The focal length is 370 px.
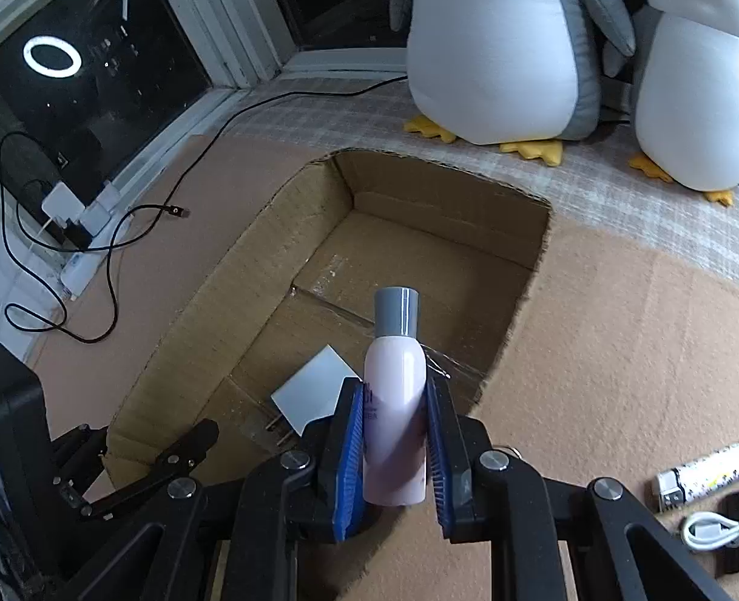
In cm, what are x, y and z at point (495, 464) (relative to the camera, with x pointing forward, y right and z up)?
(7.3, 2.7, -3.6)

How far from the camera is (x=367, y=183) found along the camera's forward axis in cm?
26.0

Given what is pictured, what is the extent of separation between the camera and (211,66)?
1.575ft

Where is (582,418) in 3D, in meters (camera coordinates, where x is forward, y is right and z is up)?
(0.173, 0.115, -0.065)

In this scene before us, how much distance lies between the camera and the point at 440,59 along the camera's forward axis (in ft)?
0.808

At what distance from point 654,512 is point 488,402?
12.0 cm

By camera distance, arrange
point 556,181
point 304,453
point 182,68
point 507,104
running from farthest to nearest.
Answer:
point 182,68 → point 556,181 → point 507,104 → point 304,453

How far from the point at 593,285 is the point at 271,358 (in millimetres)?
216

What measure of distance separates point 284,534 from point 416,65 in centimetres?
33.1

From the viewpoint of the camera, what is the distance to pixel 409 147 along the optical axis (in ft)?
1.069

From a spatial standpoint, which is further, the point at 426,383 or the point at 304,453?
the point at 426,383

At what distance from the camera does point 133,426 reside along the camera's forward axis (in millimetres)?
193

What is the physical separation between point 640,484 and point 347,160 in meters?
0.274

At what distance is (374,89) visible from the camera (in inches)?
15.94

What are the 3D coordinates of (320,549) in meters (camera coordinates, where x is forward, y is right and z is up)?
(0.171, -0.029, -0.136)

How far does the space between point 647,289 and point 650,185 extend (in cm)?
10.8

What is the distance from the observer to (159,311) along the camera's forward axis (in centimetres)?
30.7

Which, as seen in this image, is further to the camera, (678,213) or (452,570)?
(678,213)

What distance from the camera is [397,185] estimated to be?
0.243m

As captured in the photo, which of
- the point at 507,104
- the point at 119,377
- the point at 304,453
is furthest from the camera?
the point at 119,377

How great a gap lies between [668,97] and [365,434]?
0.288 m

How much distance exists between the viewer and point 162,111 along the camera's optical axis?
0.471m

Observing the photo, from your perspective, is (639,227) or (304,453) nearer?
(304,453)
